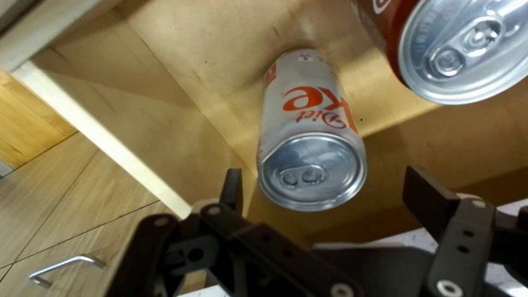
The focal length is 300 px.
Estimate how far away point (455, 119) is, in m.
0.243
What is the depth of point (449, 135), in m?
0.252
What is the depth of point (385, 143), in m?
0.262
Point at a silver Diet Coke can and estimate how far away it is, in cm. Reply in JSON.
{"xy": [313, 123], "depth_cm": 13.4}
